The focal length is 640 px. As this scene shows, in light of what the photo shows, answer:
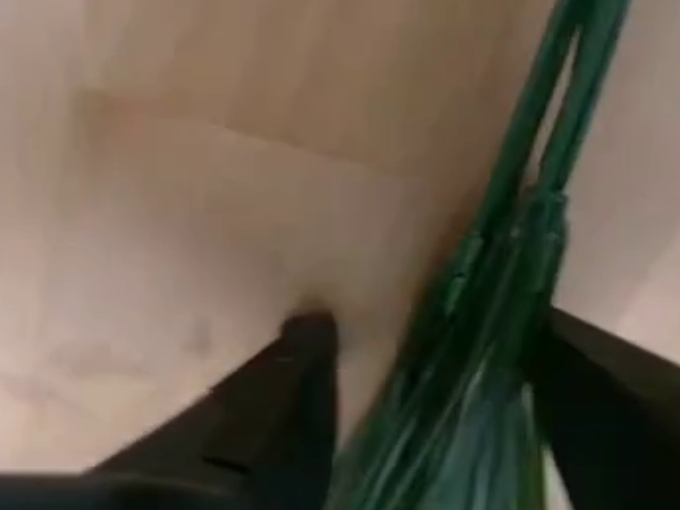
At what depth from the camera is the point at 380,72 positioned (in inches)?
2.68

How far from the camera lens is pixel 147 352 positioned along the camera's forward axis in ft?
0.287

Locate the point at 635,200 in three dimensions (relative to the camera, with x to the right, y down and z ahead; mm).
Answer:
(37, -7, 78)

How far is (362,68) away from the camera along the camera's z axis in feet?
0.223

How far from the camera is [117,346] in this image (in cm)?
8.6

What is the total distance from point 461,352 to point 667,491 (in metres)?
0.032

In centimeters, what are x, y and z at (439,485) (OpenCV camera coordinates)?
(1.6, 3.6, 10.1)

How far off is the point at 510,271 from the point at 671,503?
32 mm

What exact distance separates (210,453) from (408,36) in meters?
0.046

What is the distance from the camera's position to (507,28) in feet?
0.216

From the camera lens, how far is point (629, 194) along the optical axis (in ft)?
0.254

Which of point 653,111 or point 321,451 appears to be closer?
point 653,111

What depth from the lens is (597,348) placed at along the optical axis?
0.082 m

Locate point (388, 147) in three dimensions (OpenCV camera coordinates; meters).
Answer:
(0.006, -0.012, 0.073)

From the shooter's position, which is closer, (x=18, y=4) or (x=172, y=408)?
(x=18, y=4)

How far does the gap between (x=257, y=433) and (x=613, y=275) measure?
5.3 cm

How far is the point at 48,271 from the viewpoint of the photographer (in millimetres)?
80

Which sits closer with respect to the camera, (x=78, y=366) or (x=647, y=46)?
(x=647, y=46)

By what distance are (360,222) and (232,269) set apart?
0.018 metres

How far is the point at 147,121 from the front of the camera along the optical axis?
0.237 ft
